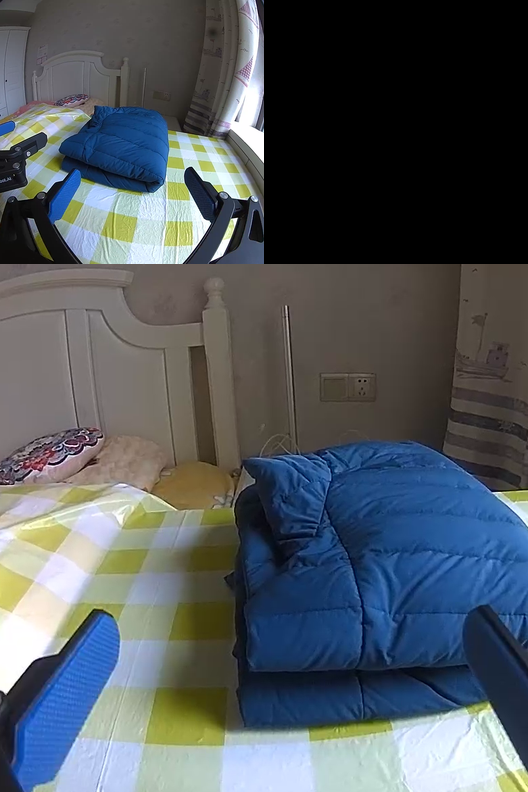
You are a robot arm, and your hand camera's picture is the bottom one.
How far away does the white headboard located at (50,375) sit from the point where this was shot? Roughly is fine. Write numbers in words. -> One thousand one hundred fifty millimetres
is the yellow-and-white checked bed sheet located at (239,781) further away than 100 millimetres from cam
Answer yes or no. -> Yes
Checking: how far is the blue puffer jacket located at (401,565) from my camera right now? Roughly is fine. Write numbers in words. -> Two hundred sixty-five millimetres
